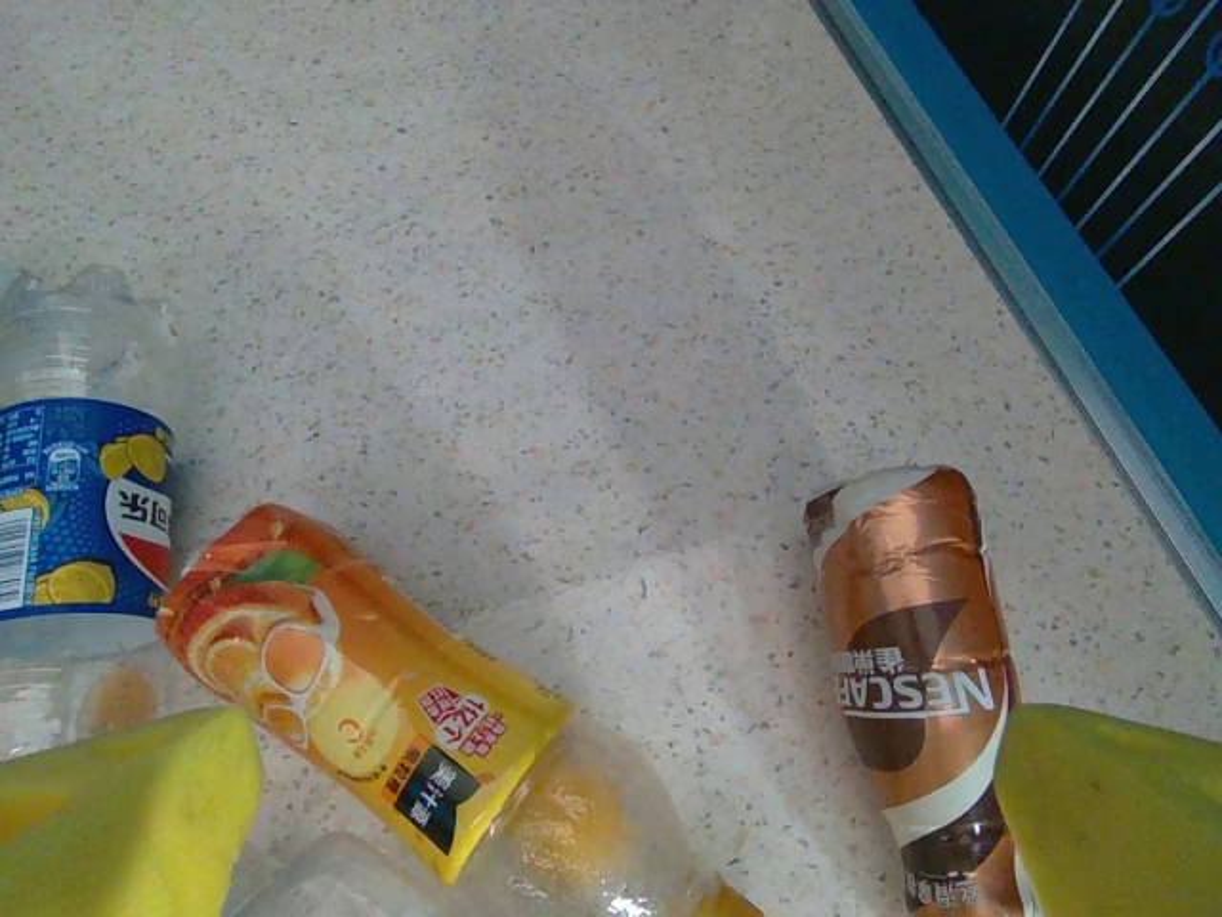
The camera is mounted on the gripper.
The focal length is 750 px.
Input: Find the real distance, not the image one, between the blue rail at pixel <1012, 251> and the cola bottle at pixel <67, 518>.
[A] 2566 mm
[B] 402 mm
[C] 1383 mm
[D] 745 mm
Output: [B] 402 mm
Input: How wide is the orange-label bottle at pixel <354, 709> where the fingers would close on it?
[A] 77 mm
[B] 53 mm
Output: [B] 53 mm
